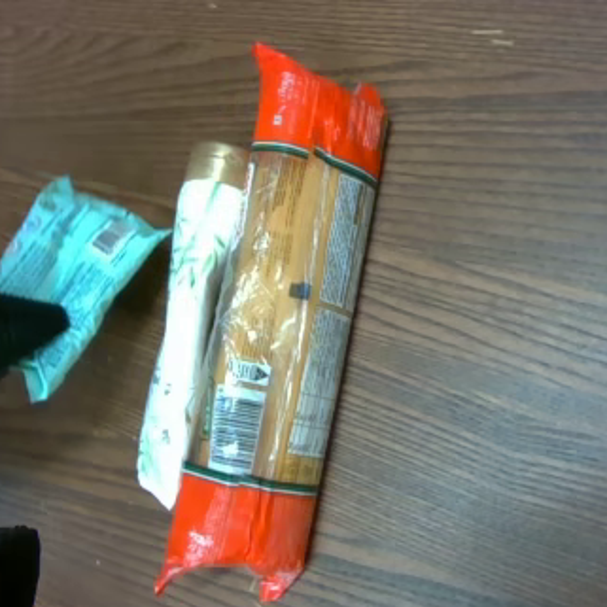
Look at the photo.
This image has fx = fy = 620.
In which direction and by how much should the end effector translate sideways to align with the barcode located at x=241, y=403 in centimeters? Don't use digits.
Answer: Left by five centimetres
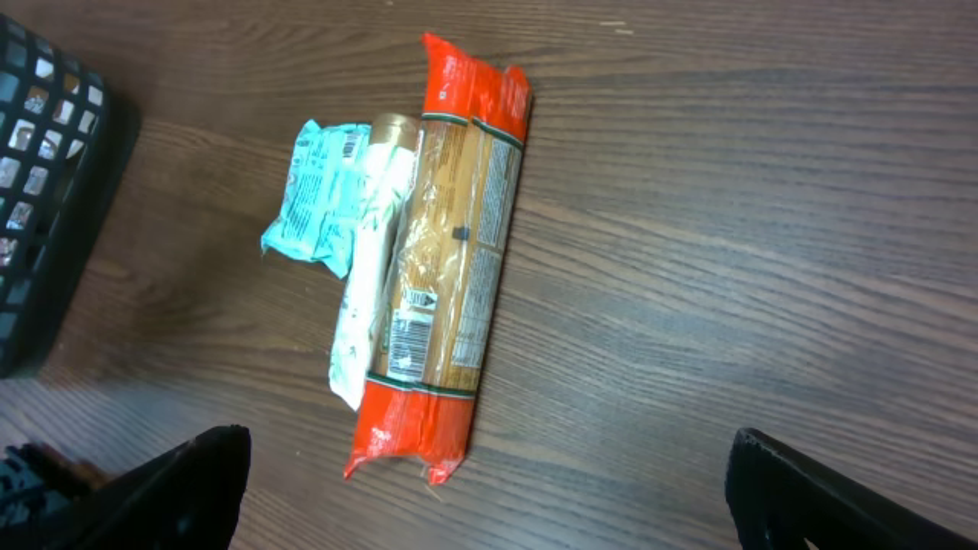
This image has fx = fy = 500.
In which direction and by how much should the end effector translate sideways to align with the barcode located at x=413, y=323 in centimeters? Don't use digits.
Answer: Left by five centimetres
